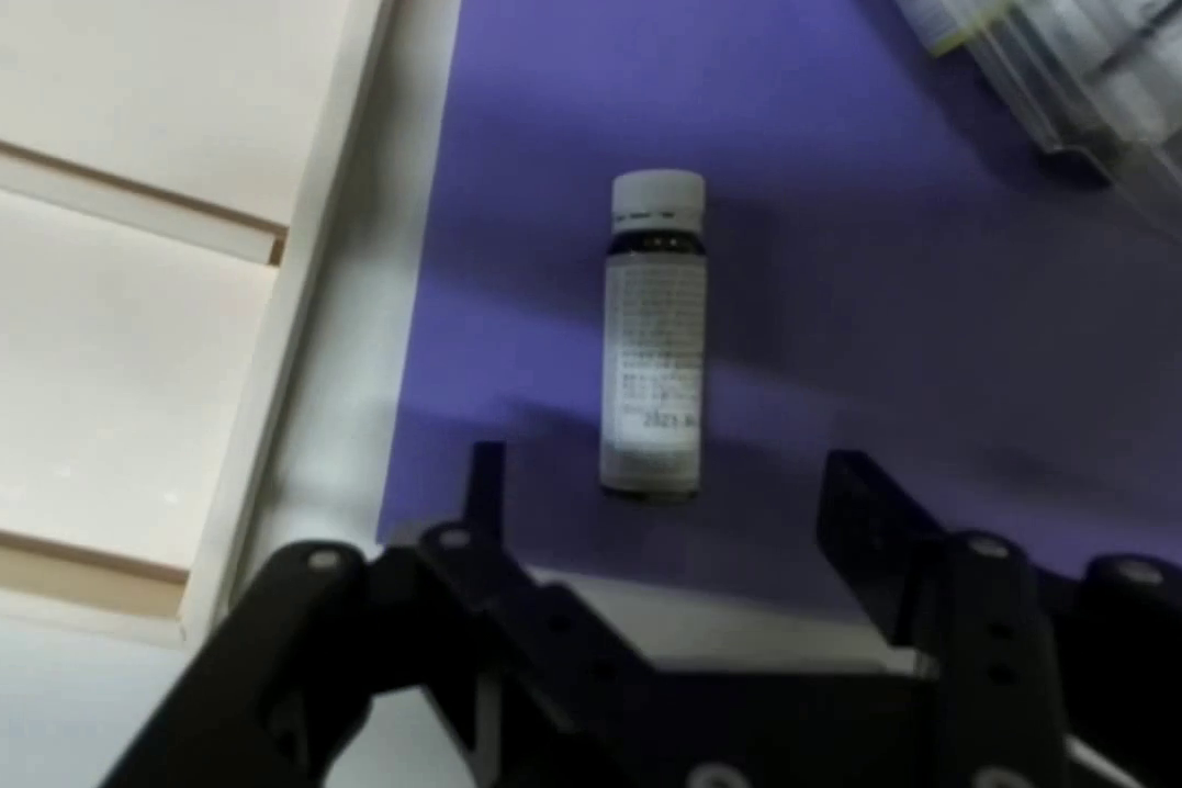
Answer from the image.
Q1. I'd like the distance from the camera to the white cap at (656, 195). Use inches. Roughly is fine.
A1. 8 in

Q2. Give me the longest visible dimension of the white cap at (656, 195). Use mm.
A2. 23 mm

